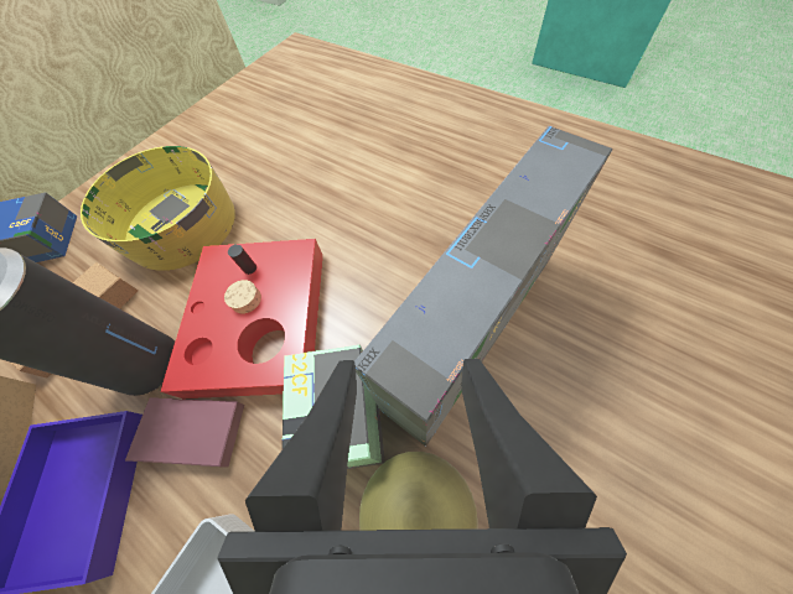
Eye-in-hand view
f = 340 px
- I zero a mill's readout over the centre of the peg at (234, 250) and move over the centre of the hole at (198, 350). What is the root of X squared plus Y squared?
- 7.9 cm.
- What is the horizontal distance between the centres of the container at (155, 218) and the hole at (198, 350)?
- 16.9 cm.
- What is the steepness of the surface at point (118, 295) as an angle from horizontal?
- 90 deg.
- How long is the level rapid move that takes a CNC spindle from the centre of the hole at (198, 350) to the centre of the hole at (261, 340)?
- 4.9 cm.
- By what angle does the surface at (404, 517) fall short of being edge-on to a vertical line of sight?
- 80 deg.
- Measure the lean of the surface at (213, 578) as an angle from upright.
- 90 deg.
